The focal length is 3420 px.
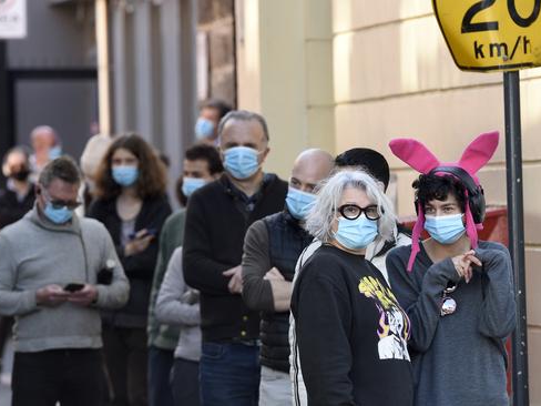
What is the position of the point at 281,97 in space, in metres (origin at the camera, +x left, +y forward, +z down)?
(-0.07, 22.33, -0.69)

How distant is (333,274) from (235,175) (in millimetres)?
5226

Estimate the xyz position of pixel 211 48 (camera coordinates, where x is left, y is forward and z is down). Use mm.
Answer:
(478, 27570, -1246)

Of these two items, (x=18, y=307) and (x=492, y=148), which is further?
(x=18, y=307)

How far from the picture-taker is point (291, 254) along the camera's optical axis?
48.6 feet

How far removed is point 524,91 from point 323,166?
2954 millimetres

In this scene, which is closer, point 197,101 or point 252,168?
point 252,168

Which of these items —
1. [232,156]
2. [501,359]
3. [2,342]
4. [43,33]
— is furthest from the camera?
[43,33]

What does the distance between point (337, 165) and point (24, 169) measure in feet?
47.5

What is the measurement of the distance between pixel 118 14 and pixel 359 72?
1582cm

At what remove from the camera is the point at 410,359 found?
39.6 feet

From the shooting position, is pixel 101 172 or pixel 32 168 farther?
pixel 32 168

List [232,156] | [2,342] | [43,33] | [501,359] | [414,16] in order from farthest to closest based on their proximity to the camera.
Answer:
[43,33]
[2,342]
[414,16]
[232,156]
[501,359]

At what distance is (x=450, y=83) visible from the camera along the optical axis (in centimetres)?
1880

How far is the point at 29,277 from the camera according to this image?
56.3ft

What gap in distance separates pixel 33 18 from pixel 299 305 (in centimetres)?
2846

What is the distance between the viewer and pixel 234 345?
52.3ft

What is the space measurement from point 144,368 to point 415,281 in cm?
799

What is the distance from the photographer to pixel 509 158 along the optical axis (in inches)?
500

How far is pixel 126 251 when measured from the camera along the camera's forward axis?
20.2 meters

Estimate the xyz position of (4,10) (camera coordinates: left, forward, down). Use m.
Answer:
(2.62, 33.78, -1.90)

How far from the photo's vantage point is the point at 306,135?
2206 cm

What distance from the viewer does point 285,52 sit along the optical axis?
877 inches
